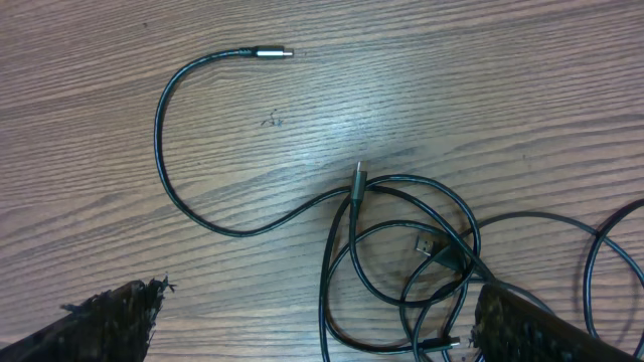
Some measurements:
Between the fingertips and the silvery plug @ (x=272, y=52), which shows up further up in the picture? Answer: The silvery plug @ (x=272, y=52).
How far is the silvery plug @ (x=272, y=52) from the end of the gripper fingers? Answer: 22.2 centimetres.
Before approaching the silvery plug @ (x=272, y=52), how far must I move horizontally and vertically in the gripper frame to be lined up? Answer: Left: 4.0 centimetres / up: 5.5 centimetres.
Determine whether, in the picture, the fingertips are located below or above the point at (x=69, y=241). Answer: Below.
